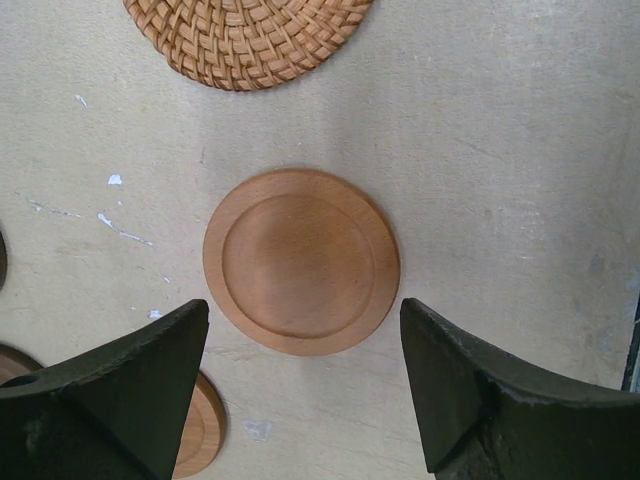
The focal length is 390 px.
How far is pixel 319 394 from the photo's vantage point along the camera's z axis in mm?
203

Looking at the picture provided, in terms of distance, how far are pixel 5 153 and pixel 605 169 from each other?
0.871ft

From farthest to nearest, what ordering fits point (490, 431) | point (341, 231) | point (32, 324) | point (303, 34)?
point (32, 324) > point (341, 231) > point (303, 34) > point (490, 431)

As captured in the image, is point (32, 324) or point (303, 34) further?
point (32, 324)

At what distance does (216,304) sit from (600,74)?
0.187 m

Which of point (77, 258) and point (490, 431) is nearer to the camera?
point (490, 431)

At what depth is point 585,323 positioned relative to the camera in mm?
169

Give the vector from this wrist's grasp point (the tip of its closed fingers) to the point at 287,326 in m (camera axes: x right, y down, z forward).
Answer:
(-0.010, 0.015, 0.037)

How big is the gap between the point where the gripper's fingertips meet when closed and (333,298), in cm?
3.1

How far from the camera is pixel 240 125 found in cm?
16.4

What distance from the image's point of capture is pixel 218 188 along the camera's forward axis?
0.174 m

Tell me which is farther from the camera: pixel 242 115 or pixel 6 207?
pixel 6 207

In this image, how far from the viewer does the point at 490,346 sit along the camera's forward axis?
97mm

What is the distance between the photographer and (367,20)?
0.473ft

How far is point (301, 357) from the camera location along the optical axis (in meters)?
0.197

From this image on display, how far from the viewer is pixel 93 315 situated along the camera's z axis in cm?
20.9

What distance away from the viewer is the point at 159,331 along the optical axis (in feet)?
0.352

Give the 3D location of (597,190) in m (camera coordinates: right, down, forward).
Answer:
(0.107, -0.021, 0.151)

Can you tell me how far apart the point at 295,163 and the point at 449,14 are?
0.080m

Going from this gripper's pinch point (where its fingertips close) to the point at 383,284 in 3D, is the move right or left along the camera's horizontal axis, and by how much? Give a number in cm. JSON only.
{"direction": "right", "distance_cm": 3.4}

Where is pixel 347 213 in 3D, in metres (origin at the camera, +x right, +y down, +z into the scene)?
(0.009, -0.013, 0.164)

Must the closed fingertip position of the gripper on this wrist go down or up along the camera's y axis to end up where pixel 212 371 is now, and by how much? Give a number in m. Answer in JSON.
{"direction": "down", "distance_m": 0.044}

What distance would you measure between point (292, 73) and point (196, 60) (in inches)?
1.57

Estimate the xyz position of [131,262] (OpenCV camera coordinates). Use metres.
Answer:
(-0.097, 0.010, 0.194)

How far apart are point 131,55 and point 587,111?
0.182 metres

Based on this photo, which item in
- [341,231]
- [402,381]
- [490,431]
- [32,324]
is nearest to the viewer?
[490,431]

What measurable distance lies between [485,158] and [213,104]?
0.114 metres
